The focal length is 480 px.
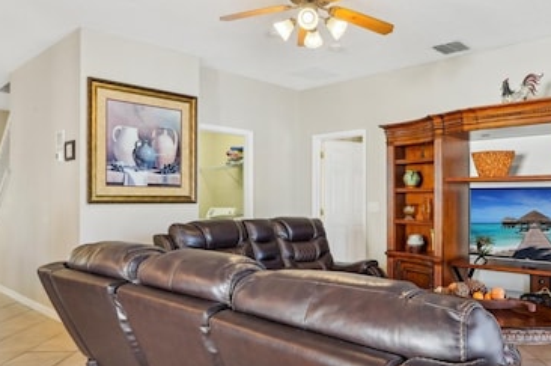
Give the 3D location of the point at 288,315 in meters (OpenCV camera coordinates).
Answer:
(0.04, 0.35, 1.28)

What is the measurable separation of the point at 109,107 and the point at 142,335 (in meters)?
3.26

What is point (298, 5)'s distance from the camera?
3148 millimetres

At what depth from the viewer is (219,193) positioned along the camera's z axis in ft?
25.3

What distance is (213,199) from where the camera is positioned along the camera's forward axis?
7806 mm

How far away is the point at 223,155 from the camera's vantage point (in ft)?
26.1

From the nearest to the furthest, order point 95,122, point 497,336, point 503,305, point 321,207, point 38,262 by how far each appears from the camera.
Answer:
point 497,336, point 503,305, point 95,122, point 38,262, point 321,207

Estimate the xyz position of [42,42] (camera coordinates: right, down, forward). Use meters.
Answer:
(-2.24, -1.38, 5.14)

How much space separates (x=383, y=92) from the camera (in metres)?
5.64

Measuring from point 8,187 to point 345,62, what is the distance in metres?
4.40

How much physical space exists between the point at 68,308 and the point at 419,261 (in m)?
3.36

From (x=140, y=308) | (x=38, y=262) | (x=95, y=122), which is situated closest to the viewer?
(x=140, y=308)

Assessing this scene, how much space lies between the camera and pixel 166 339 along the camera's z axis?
170 cm

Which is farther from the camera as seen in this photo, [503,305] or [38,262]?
[38,262]

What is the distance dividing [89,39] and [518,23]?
12.6ft

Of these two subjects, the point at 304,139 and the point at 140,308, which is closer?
the point at 140,308

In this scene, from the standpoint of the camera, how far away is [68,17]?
4.36 meters

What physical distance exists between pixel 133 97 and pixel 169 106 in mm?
372

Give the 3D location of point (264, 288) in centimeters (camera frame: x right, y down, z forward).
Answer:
(-3, 31, 141)

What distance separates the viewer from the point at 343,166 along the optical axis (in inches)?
255

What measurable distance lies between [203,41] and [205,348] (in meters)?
3.84

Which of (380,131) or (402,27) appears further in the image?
(380,131)

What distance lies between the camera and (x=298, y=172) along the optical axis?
6662mm
